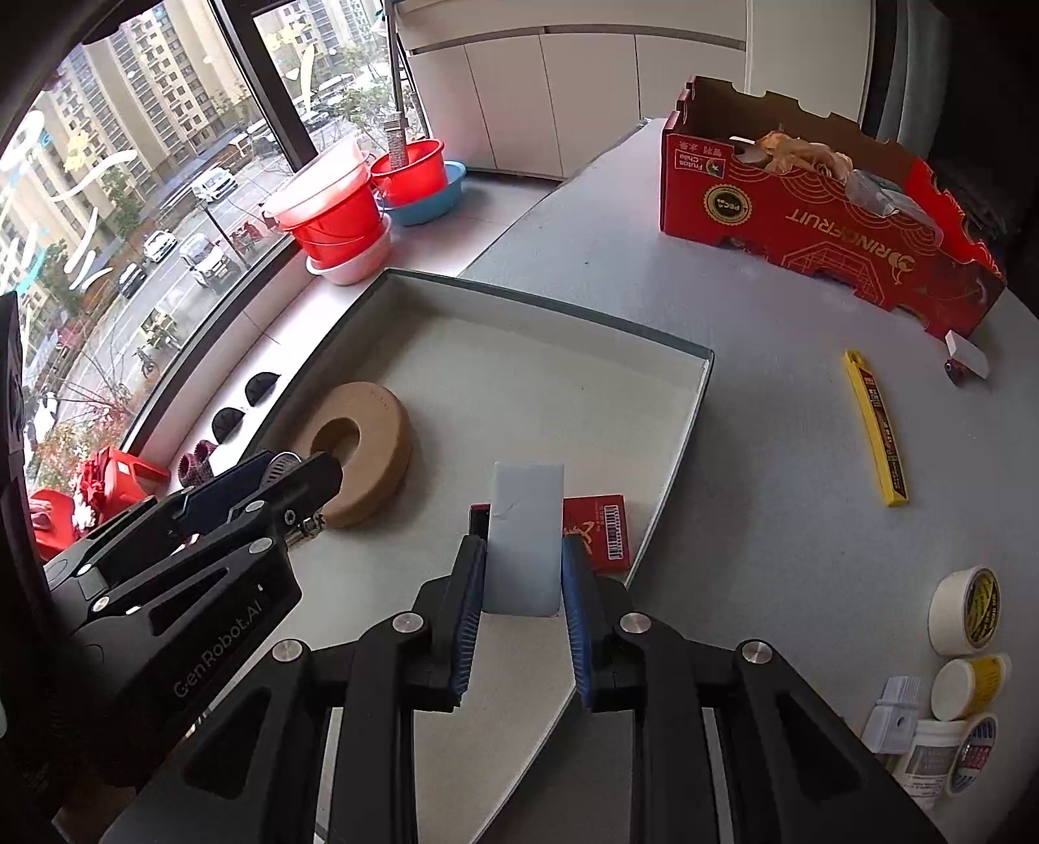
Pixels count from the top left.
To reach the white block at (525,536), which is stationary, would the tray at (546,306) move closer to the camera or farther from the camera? closer
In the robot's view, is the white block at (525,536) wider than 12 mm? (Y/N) Y
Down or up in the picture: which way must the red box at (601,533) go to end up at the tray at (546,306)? up
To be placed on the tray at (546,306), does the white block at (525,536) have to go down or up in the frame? up
